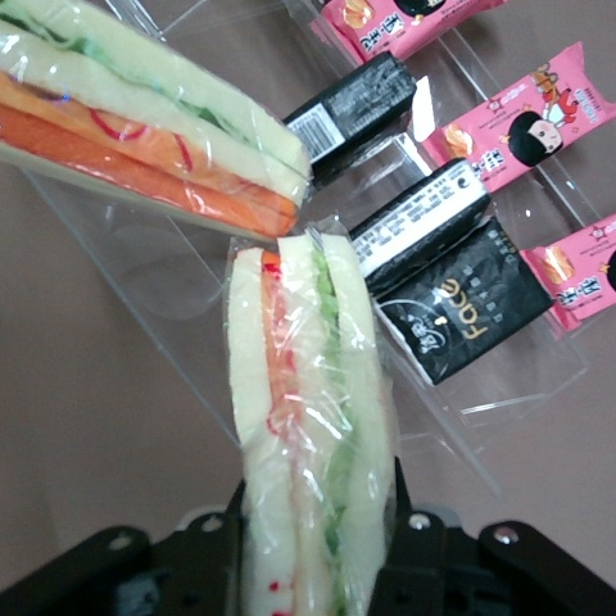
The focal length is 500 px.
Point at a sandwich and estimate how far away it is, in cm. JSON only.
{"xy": [57, 90], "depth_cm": 13.8}
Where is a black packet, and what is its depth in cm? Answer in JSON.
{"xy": [479, 294], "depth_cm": 23.6}
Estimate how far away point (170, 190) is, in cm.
16.5
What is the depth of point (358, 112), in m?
0.21
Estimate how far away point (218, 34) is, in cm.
35.4
